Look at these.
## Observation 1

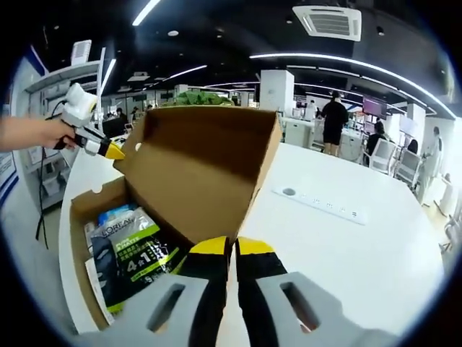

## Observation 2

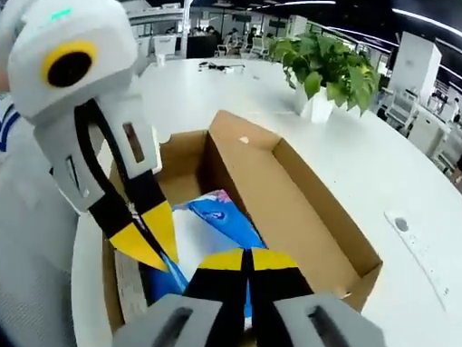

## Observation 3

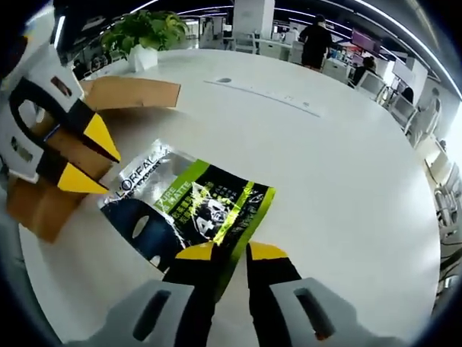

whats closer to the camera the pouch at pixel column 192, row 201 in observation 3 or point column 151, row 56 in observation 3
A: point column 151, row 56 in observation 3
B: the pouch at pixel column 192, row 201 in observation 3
B: the pouch at pixel column 192, row 201 in observation 3
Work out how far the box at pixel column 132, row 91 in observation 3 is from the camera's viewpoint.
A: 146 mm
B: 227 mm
A: 146 mm
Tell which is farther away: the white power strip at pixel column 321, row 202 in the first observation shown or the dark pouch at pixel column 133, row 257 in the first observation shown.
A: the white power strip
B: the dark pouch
A: the white power strip
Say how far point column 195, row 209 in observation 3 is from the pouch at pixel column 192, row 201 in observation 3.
9 mm
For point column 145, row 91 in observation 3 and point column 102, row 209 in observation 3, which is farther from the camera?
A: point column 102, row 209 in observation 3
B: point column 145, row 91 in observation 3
B: point column 145, row 91 in observation 3
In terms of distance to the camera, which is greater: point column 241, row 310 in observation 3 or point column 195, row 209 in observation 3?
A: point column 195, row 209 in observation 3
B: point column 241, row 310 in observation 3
A: point column 195, row 209 in observation 3
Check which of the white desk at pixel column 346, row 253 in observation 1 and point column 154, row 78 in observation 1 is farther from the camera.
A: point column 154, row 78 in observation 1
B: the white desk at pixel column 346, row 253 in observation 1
A: point column 154, row 78 in observation 1
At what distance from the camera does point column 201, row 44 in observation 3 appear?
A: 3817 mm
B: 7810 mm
A: 3817 mm
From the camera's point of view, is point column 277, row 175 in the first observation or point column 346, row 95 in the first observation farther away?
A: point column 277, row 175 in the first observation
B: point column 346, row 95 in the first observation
B: point column 346, row 95 in the first observation
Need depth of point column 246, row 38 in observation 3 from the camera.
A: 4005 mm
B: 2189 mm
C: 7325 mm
B: 2189 mm
